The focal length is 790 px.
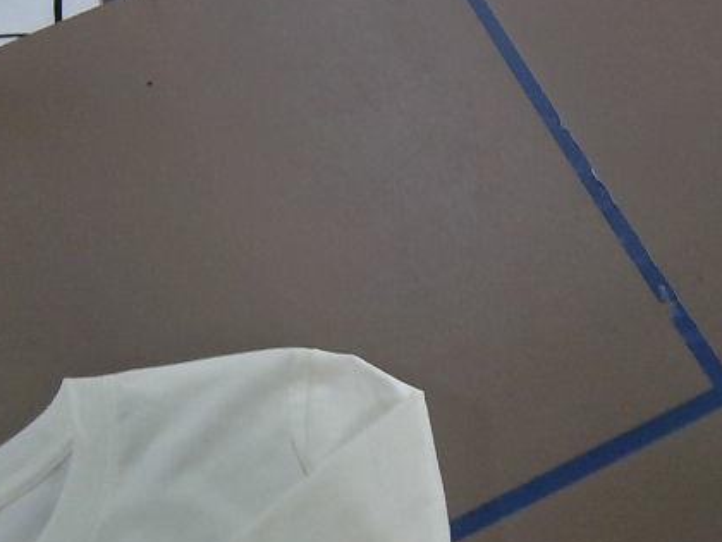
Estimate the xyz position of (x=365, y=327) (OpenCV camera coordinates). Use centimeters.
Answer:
(0.2, 3.1, 43.2)

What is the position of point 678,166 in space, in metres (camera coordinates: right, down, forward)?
(0.180, -0.060, 0.443)

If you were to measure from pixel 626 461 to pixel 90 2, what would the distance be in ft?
1.853

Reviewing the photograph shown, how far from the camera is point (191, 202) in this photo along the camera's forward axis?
0.475m

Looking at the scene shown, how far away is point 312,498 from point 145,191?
0.209 m

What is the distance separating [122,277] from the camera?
0.462 m

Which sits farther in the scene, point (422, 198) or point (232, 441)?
point (422, 198)

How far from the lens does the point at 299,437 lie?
1.355ft

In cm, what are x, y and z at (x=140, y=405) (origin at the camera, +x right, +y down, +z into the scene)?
(-11.7, 7.1, 43.0)

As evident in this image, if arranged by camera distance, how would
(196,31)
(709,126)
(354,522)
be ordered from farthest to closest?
(196,31), (709,126), (354,522)

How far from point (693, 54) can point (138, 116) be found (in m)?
0.346

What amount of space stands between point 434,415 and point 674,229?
0.167m

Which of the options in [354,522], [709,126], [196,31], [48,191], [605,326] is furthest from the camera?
[196,31]

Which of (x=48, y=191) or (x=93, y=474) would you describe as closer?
(x=93, y=474)

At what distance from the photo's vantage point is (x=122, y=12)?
538 mm

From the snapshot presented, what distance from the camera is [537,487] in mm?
390

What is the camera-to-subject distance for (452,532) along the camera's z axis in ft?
1.274

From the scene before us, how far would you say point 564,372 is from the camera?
408 mm

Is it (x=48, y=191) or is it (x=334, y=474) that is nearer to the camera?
(x=334, y=474)

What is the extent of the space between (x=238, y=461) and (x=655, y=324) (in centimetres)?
22.7

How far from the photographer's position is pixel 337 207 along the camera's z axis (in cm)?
46.2

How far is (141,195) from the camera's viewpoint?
0.482 meters

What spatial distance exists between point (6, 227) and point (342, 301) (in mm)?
212
